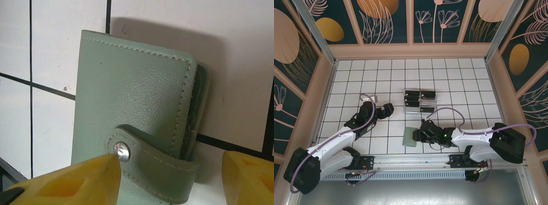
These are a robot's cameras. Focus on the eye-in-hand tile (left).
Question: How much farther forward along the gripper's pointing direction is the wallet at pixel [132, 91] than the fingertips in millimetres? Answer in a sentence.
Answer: The along-axis distance from the fingertips to the wallet at pixel [132, 91] works out to 22 mm.

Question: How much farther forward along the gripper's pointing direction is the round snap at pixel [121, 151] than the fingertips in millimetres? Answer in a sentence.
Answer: The along-axis distance from the fingertips to the round snap at pixel [121, 151] works out to 9 mm.

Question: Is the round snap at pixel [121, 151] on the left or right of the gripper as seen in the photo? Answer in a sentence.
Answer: Aligning the TCP with the round snap at pixel [121, 151] requires a shift to the left.

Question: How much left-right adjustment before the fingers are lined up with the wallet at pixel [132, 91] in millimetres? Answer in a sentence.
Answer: The side offset from the fingertips to the wallet at pixel [132, 91] works out to 17 mm left.

